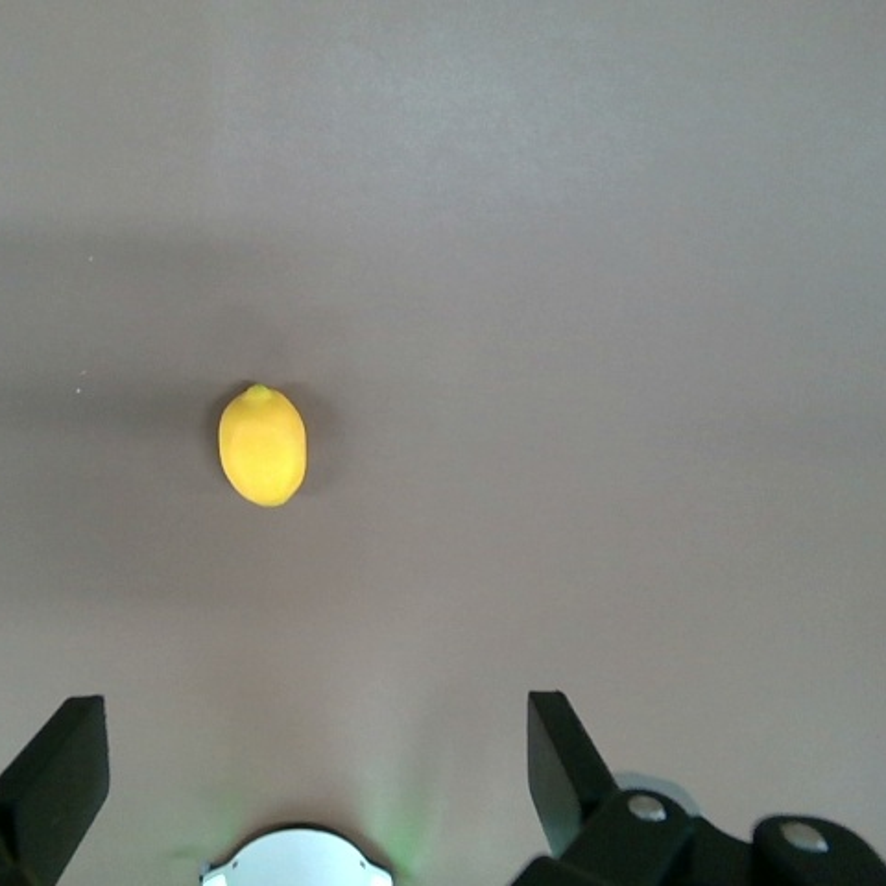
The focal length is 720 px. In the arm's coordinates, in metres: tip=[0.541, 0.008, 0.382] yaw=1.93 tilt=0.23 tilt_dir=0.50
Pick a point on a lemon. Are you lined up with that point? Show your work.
Lemon: at (263, 434)
Spot straight below the gripper: (325, 349)
Error right in the picture ≈ -0.045 m
Error up in the picture ≈ -0.051 m
Picture right, in the arm's axes = (cos(yaw), sin(yaw)) = (cos(1.93), sin(1.93)) = (-0.352, 0.936)
Picture up, in the arm's axes = (-sin(yaw), cos(yaw)) = (-0.936, -0.352)
Move = error right × picture right + error up × picture up = -0.045 × (-0.352, 0.936) + (-0.051) × (-0.936, -0.352) = (0.064, -0.024) m
Goal = tip + move = (0.541, 0.008) + (0.064, -0.024) = (0.605, -0.016) m
Distance to move = √(0.064² + (-0.024)²) = 0.068 m
Lined up (within 0.02 m)? 0.068 ≥ 0.02, so no
